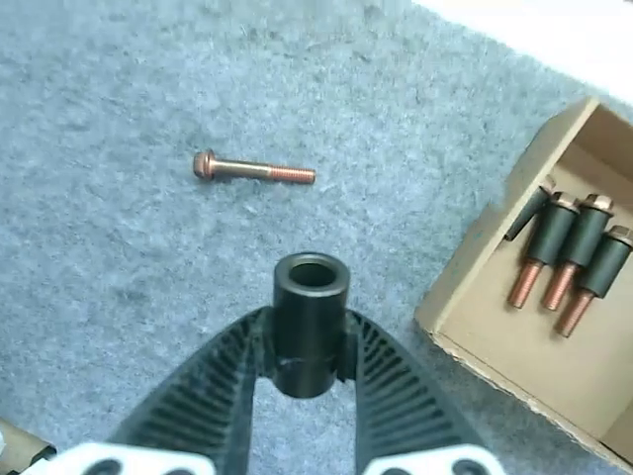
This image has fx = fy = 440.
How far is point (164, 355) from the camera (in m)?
0.291
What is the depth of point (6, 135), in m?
0.293
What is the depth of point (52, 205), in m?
0.293
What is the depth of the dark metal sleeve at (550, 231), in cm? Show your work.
Real size ≈ 3.5 cm
Opposite edges: (538, 260), (562, 207)
Size in the image = sqrt((562 - 538)^2 + (260 - 207)^2) = 58 px
Depth = focal length * real size / size in the image = 440 * 3.5 / 58 = 26.6 cm
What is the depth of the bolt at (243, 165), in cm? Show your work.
Real size ≈ 6.8 cm
Opposite edges: (194, 164), (304, 168)
Size in the image = sqrt((304 - 194)^2 + (168 - 164)^2) = 110 px
Depth = focal length * real size / size in the image = 440 * 6.8 / 110 = 27.2 cm
